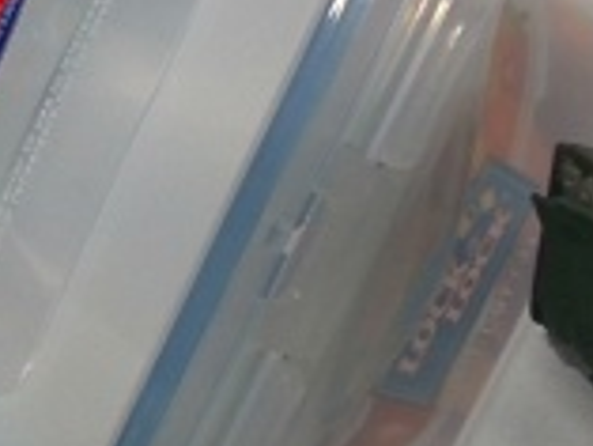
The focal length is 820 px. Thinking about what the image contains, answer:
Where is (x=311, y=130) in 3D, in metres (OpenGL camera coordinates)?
(0.001, 0.010, -0.088)

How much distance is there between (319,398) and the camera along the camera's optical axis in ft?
0.339

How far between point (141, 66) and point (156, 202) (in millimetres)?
22

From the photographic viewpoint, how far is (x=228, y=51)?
101mm

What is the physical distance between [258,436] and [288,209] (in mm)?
27

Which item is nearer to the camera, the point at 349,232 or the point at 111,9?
the point at 349,232

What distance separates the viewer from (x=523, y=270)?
5.34 inches

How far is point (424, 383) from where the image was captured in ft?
0.436

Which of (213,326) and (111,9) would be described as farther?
(111,9)

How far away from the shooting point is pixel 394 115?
0.094 meters

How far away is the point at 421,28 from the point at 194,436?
5.1cm

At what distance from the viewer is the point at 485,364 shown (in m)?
0.142

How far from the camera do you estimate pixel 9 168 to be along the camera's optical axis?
5.04 inches

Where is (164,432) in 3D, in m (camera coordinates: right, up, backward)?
(-0.015, -0.023, -0.090)

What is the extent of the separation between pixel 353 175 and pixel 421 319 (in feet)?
0.122

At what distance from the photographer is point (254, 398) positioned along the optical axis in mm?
95

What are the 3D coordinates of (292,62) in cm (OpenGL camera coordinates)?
(-0.1, 1.8, -9.0)

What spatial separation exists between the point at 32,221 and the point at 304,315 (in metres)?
0.048

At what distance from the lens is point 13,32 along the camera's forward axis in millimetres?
139
